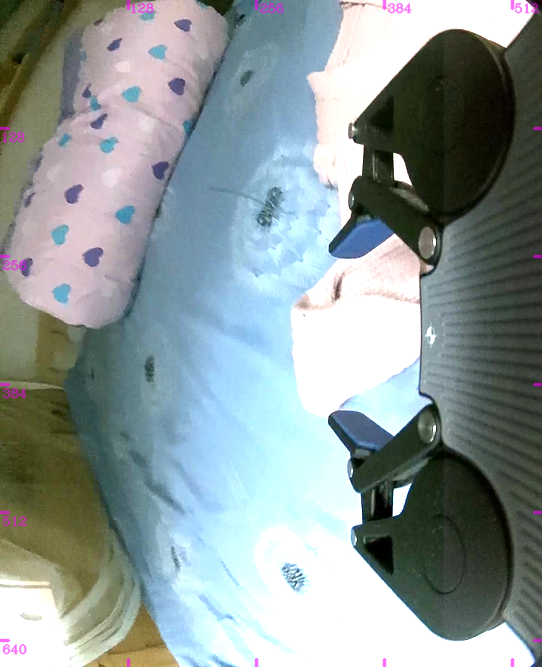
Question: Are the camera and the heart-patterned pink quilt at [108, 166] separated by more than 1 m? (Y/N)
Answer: N

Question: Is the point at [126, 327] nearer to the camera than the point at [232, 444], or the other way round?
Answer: I'd say the point at [232, 444].

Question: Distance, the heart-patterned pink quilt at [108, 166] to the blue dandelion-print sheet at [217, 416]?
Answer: I'd say 0.528 m.

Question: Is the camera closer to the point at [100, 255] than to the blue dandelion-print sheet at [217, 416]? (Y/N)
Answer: N

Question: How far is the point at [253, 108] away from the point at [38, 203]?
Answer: I'd say 0.501 m.

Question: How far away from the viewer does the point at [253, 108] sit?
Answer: 0.398 m from the camera.

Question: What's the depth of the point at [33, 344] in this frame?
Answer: Close to 1.057 m.

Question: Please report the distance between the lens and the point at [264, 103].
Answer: About 0.373 m from the camera.

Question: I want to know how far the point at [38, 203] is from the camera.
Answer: Roughly 0.514 m.

